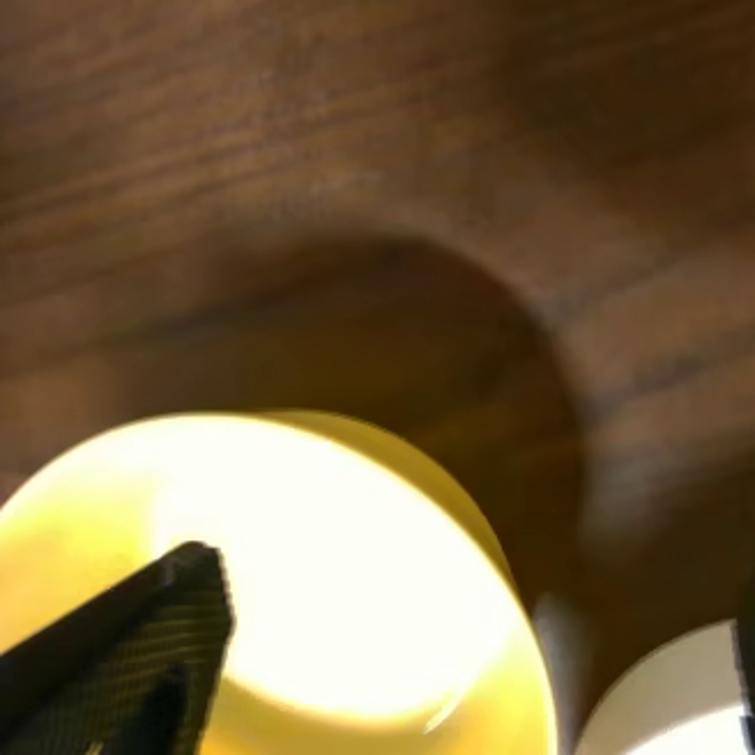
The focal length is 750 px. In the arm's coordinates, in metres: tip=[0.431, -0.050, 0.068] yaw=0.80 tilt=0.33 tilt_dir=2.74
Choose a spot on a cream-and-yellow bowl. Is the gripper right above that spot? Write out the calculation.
Cream-and-yellow bowl: pixel (383, 661)
Spot straight below the gripper: (514, 448)
Offset right in the picture: about -0.033 m
Offset up in the picture: about -0.057 m
Picture right, in the arm's axes = (cos(yaw), sin(yaw)) = (cos(0.80), sin(0.80)) = (0.697, 0.717)
Picture up, in the arm's axes = (-sin(yaw), cos(yaw)) = (-0.717, 0.697)
Move = offset right * picture right + offset up * picture up = -0.033 * (0.697, 0.717) + (-0.057) * (-0.717, 0.697) = (0.018, -0.063) m
New position = tip + move = (0.431, -0.050) + (0.018, -0.063) = (0.449, -0.113) m
Distance to move = sqrt(0.018^2 + (-0.063)^2) = 0.066 m
Lined up (within 0.02 m)? 0.066 >= 0.02, so no
